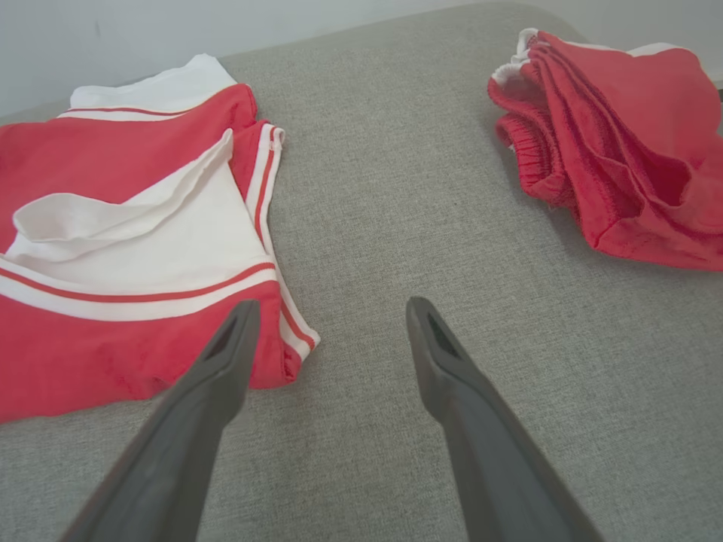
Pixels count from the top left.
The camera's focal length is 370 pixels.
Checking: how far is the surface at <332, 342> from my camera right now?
6.9 in
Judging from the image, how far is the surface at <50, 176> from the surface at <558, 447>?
13.3 in
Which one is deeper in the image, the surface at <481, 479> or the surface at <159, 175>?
The surface at <159, 175>
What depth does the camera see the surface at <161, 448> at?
2.4 in
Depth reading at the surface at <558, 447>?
6.1 in
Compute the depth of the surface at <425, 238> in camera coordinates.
8.0 in
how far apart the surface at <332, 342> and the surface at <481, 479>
4.7 in
